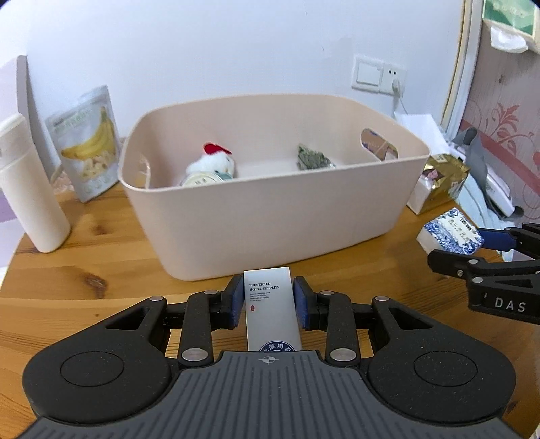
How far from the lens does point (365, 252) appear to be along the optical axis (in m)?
0.27

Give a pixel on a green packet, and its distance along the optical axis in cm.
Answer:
(312, 158), 34.6 cm

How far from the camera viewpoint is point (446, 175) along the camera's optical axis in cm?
28.7

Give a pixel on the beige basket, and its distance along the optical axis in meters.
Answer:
(270,216), 0.178 meters

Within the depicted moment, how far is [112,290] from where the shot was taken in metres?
0.21

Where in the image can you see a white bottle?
[29, 189]

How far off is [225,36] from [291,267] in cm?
45.8

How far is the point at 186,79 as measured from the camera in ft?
1.46

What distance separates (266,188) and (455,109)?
0.82 m

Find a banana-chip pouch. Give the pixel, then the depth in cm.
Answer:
(88,145), 28.4 cm

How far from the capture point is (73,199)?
1.046ft

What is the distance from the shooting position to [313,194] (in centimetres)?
17.4

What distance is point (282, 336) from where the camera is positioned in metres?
0.12

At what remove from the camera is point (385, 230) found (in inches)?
10.47

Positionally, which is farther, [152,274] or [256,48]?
[256,48]

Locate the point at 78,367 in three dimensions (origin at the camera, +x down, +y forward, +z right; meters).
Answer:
(0.039, 0.044, -0.051)

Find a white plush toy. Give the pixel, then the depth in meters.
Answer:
(213, 163), 0.296 meters

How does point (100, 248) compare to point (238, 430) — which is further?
point (100, 248)

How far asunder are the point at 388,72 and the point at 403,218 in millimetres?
449

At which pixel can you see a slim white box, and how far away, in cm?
(271, 307), 12.9 cm

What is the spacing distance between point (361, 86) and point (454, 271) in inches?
21.48

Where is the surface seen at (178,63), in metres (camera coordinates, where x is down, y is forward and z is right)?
(-0.320, 0.417, -0.185)

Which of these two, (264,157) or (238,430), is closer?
(238,430)
